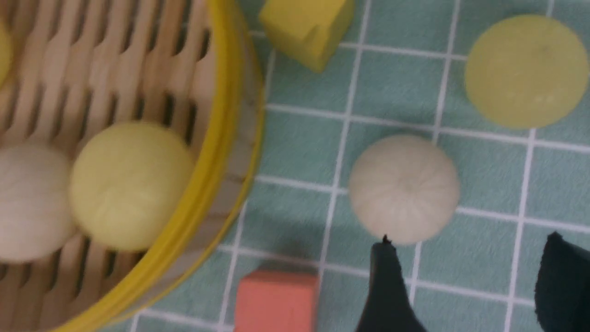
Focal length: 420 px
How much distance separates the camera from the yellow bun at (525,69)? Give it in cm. Depth: 18.6 cm.
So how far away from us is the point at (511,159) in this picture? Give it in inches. It's 8.5 in away.
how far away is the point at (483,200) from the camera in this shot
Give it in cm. 21.4 cm.
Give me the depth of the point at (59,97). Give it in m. It's 0.219 m away.
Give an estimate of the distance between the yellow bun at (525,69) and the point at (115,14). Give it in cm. ~20.3 cm
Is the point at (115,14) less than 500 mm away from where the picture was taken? Yes
